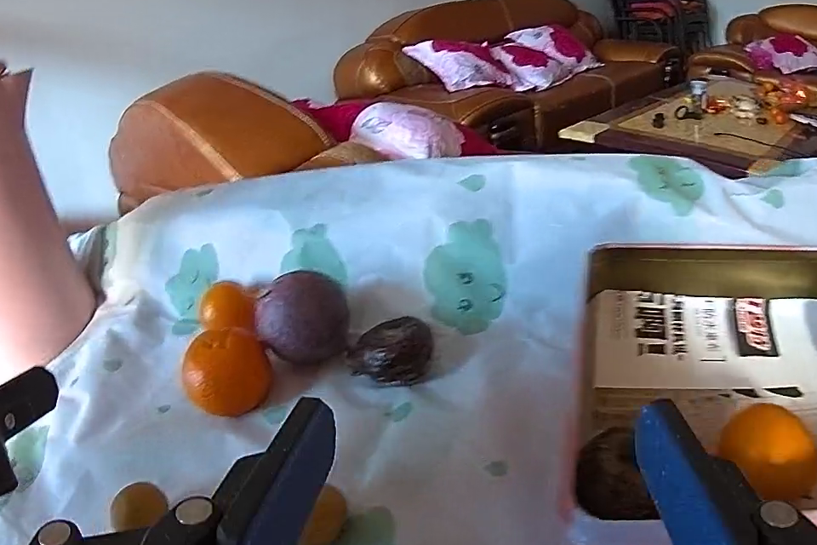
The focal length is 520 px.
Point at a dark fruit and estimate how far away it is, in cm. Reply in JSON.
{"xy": [393, 352], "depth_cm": 22.8}
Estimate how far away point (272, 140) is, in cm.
108.8
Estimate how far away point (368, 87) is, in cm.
234.3
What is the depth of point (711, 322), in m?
0.24
